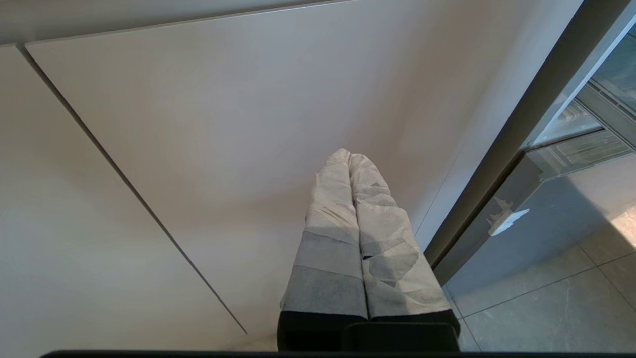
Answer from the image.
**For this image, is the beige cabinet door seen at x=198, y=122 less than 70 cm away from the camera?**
yes

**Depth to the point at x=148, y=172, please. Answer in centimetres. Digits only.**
33.6

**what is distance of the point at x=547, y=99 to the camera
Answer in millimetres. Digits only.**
443

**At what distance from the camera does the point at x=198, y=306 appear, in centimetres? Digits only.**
68.3

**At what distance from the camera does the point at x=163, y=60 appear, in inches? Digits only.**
9.8

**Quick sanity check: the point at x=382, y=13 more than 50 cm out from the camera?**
no

